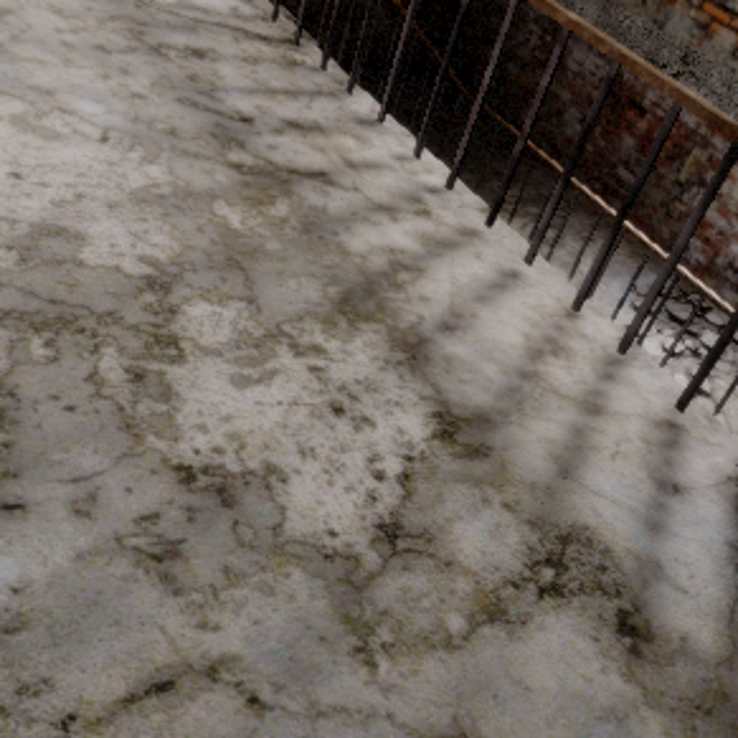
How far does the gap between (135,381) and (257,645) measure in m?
0.71

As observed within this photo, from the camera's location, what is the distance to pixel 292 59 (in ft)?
12.2

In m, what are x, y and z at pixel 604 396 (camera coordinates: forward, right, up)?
(2.39, 0.72, -0.08)

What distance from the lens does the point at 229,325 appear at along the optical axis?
7.23 feet

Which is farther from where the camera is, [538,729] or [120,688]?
[538,729]

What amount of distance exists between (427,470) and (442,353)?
47cm

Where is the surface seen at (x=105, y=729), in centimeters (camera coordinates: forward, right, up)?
(140, -40, -56)

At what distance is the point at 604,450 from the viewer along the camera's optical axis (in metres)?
2.20

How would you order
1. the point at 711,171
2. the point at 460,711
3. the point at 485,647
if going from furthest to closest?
the point at 711,171, the point at 485,647, the point at 460,711

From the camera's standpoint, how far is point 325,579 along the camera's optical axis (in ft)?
5.55

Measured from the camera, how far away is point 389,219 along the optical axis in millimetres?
2849

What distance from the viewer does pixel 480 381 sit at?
2291 mm

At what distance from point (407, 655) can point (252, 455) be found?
57 centimetres

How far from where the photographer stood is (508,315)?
2.58 meters

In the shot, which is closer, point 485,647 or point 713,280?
point 485,647

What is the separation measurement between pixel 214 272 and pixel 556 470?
1.10 m

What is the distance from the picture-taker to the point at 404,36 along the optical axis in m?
3.20

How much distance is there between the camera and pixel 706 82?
251 inches

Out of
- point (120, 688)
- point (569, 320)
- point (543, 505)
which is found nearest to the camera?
point (120, 688)

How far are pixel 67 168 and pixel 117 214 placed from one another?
0.26m

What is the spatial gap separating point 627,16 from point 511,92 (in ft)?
5.35

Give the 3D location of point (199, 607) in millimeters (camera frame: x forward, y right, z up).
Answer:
(1588, -297, -432)

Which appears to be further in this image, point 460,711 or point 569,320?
point 569,320
